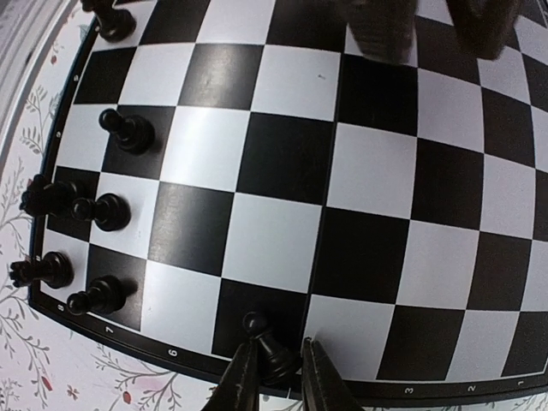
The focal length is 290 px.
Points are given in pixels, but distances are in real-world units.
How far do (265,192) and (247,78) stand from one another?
0.05m

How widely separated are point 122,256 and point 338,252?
85mm

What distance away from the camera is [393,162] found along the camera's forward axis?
101mm

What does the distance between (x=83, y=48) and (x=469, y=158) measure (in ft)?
0.64

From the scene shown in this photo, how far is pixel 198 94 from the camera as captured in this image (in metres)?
0.11

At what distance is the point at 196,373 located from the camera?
10.0cm

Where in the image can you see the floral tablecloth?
(16,351)

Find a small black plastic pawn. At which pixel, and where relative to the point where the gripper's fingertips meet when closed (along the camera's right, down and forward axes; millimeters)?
(268, 344), offset (-4, -5, -3)

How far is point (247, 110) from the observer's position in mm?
108

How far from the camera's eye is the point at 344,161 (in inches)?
4.03

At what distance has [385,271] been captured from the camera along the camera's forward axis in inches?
3.84

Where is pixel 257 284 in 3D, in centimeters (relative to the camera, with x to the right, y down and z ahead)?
(-0.6, 2.9, 10.2)

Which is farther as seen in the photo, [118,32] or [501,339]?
[118,32]

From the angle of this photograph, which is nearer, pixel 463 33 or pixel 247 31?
pixel 463 33

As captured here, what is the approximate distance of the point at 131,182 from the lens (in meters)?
0.11

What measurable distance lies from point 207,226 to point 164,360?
2.34 inches

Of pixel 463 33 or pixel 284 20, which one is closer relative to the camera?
pixel 463 33

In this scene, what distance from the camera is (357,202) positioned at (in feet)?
0.33

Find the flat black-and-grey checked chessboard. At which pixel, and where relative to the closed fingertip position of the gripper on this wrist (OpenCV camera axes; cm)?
(283, 184), offset (0.2, -5.9, 1.0)

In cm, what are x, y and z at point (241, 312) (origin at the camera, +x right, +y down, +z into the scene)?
(-1.3, 4.0, 10.1)
